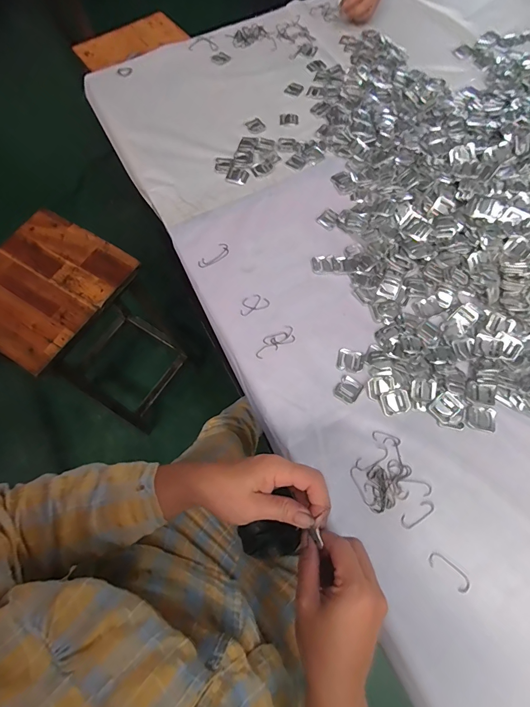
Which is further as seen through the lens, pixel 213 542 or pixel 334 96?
pixel 334 96

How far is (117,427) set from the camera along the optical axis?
1.213 m

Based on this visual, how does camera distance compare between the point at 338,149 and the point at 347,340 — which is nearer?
the point at 347,340

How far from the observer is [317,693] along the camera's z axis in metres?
0.262

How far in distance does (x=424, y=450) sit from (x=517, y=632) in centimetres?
19.3

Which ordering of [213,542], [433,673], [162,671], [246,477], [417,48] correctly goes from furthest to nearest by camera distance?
[417,48]
[213,542]
[433,673]
[246,477]
[162,671]

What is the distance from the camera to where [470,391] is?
46.4 cm

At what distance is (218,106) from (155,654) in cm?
80.8

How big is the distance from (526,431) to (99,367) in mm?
1238

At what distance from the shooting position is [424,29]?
74.0 centimetres

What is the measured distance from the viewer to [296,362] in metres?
0.493

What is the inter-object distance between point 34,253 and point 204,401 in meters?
0.657

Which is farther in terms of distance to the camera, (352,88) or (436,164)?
(352,88)

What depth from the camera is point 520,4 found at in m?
0.773

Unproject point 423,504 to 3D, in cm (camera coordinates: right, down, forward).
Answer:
(18.4, 17.6, 42.0)

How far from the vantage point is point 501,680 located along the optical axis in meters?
0.359

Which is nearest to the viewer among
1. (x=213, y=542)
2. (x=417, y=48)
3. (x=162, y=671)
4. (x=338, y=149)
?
(x=162, y=671)

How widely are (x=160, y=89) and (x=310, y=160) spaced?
348 millimetres

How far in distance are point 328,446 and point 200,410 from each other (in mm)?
834

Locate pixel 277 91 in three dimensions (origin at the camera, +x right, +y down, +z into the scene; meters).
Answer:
(0.025, -0.503, 0.694)

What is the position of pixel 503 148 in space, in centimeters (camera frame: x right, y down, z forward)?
(34.8, -29.9, 52.7)

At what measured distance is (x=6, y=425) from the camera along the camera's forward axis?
4.372 ft

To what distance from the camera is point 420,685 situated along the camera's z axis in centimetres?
36.3
